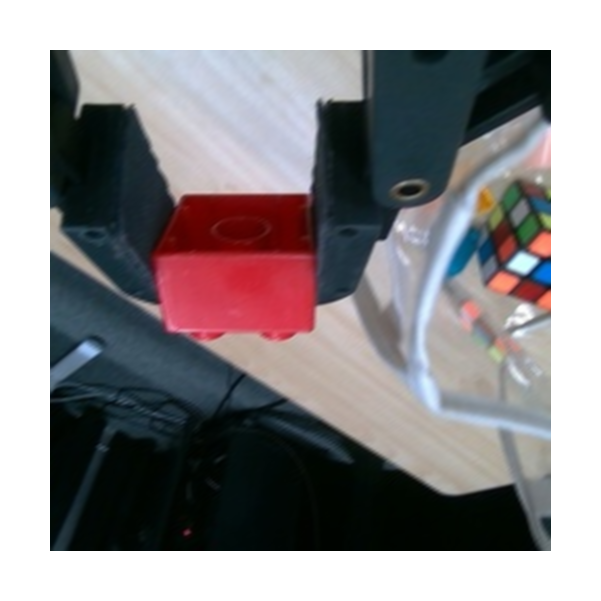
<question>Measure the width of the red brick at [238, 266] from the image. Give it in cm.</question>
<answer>around 3.1cm</answer>
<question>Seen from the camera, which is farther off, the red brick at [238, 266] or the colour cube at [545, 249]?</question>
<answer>the colour cube</answer>
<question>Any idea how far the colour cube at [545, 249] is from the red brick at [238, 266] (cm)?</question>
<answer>around 25.8cm</answer>
